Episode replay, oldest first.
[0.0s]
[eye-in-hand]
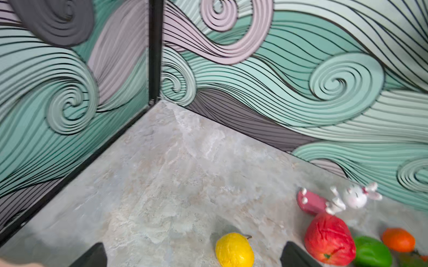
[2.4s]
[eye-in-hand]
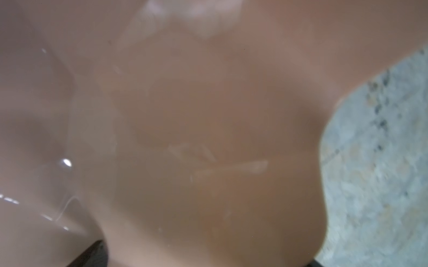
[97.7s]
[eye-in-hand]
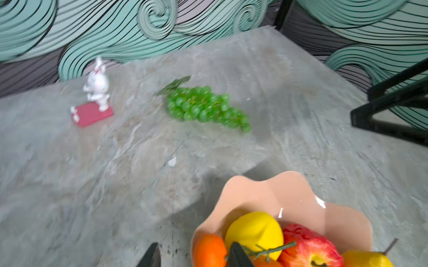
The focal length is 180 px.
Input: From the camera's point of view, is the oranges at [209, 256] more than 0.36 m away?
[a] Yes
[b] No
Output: b
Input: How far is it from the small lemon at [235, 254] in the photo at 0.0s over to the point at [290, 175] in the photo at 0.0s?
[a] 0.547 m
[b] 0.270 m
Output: b
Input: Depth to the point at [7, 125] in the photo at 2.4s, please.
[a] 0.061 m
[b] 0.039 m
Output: a
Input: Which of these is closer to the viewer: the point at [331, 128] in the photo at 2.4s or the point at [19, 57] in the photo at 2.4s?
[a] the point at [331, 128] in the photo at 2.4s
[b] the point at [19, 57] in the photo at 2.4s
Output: b
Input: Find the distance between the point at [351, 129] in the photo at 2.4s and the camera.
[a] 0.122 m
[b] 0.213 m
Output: a
